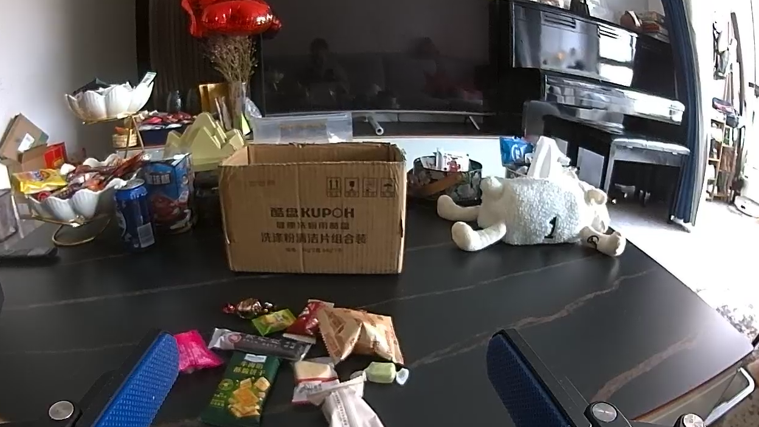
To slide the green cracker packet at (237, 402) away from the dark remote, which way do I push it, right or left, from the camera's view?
right

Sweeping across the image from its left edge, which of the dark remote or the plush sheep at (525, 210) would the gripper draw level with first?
the dark remote

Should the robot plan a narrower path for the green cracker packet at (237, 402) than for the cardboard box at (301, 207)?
yes

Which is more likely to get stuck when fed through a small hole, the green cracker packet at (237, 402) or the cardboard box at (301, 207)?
the cardboard box

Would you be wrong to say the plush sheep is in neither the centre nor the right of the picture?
yes

